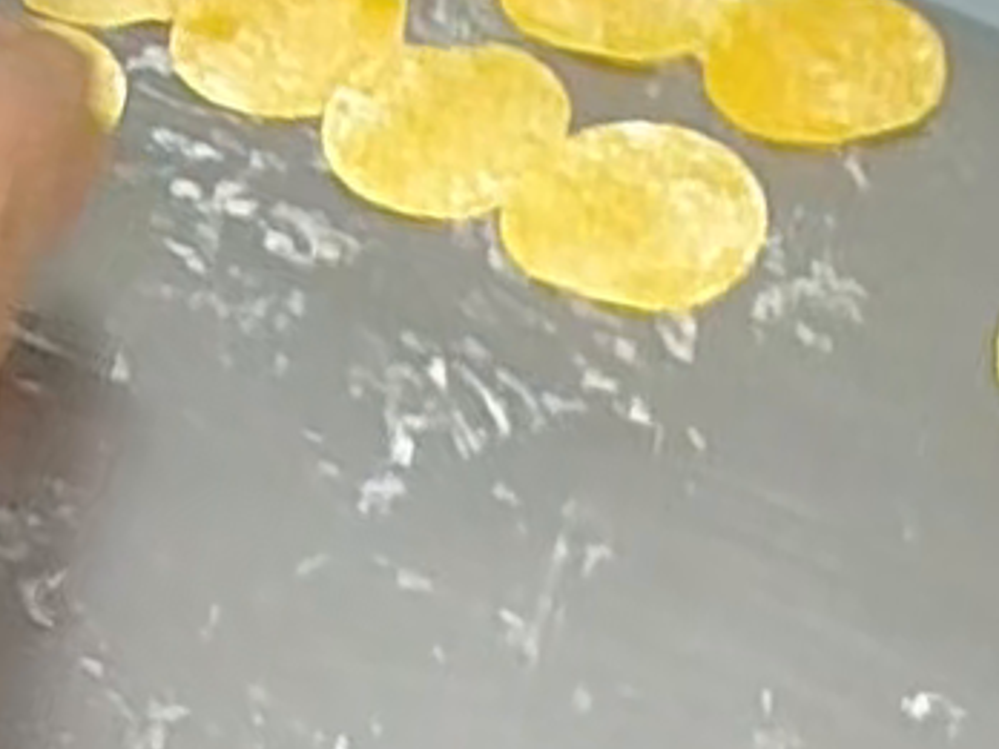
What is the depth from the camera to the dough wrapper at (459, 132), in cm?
69.2
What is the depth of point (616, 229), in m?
0.66
